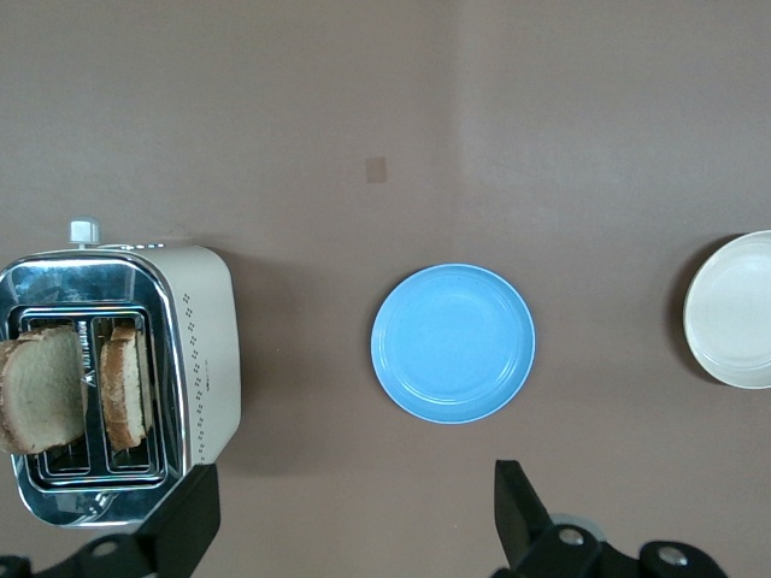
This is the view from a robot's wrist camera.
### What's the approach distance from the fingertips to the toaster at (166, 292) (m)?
The forward distance from the fingertips along the gripper's pointing direction to the toaster at (166, 292) is 0.230 m.

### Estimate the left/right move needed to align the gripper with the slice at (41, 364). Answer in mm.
Laterally, the slice at (41, 364) lies away from the gripper tips by 274 mm to the left.

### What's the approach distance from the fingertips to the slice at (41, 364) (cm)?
The forward offset of the slice at (41, 364) from the gripper's fingertips along the gripper's axis is 21.2 cm.

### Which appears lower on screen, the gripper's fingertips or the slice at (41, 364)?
The gripper's fingertips are lower in the photo.

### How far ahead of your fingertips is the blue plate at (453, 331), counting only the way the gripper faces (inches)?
The fingertips would come level with the blue plate at (453, 331) after a forward move of 16.2 in.

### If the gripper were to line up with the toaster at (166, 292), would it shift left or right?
To reach the toaster at (166, 292), the hand has to go left.

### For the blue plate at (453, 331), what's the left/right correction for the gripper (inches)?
Compared with the fingertips, the blue plate at (453, 331) sits off to the side by 3.5 in to the right.

